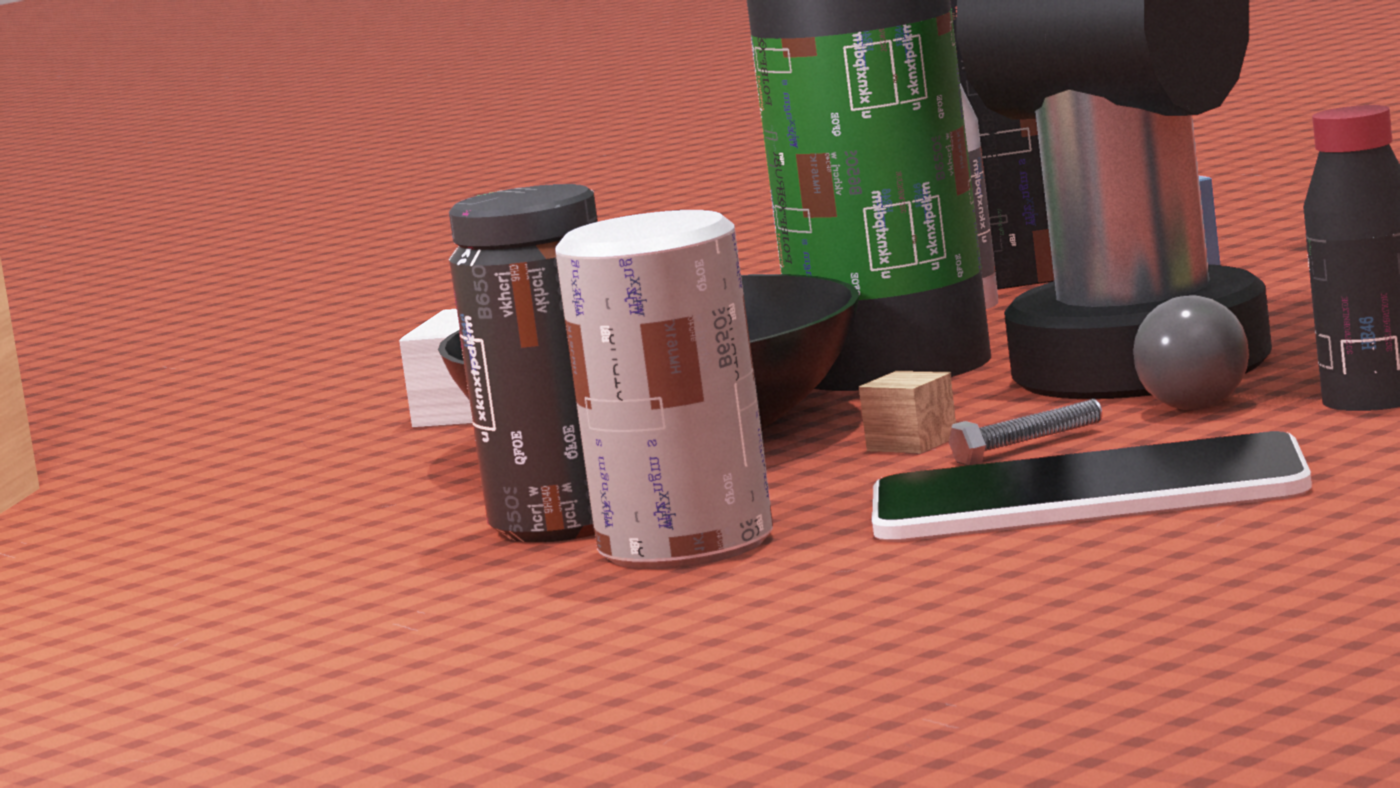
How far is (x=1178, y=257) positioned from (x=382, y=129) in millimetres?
1248

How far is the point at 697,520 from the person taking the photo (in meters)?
1.383

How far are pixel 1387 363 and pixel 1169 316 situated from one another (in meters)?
0.088

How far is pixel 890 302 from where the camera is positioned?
5.381 ft

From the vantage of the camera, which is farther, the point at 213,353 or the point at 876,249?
the point at 213,353

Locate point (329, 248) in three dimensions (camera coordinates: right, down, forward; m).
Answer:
(-0.217, -0.085, 2.235)

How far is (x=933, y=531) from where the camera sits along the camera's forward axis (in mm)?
1382

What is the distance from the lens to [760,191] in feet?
7.331

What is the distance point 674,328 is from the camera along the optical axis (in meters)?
1.368

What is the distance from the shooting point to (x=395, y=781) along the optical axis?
46.29 inches

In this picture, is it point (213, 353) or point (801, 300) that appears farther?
point (213, 353)

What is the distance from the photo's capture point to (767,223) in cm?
211.8

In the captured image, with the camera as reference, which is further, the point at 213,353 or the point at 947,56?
the point at 213,353

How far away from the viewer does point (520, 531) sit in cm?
145.1

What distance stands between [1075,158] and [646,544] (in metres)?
0.298

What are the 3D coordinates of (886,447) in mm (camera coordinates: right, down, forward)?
(75, 21, 1529)

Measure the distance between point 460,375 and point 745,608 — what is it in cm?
28.0
